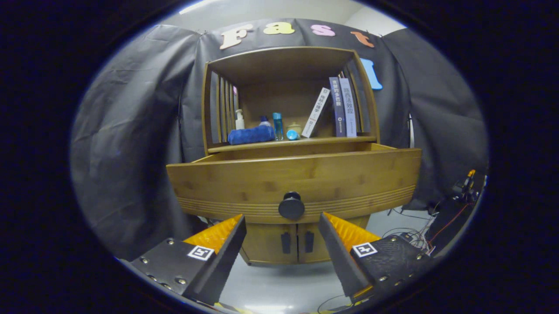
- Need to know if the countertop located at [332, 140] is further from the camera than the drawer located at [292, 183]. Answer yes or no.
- yes
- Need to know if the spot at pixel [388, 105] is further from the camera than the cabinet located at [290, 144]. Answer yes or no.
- yes
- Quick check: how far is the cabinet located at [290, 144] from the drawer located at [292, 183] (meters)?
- 0.198m
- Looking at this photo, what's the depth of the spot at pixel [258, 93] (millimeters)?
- 688mm
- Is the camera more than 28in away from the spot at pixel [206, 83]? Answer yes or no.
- no
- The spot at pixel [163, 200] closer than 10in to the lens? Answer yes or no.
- no
